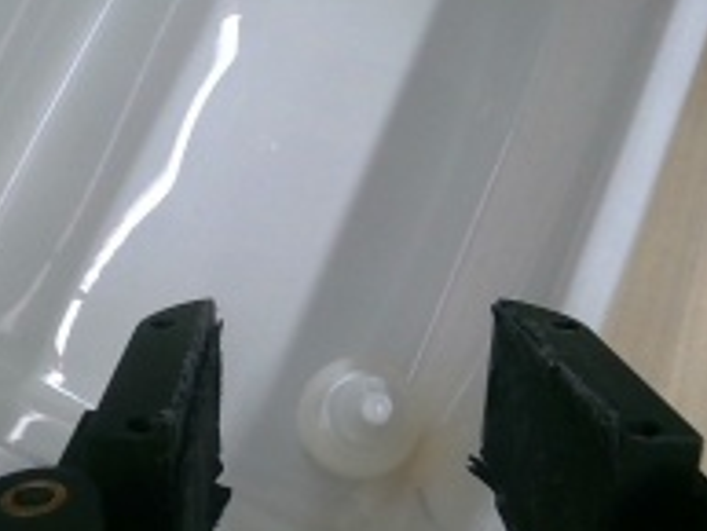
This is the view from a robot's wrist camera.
camera depth of pixel (155, 130)	27 centimetres.
depth at pixel (89, 100)	27 centimetres.
real distance pixel (609, 510) to pixel (239, 283)	20 centimetres.
pixel (609, 510) distance from viewpoint	8 centimetres.
pixel (254, 320) distance to camera	26 centimetres.
extra camera distance pixel (543, 177) compared to pixel (532, 375)	19 centimetres.
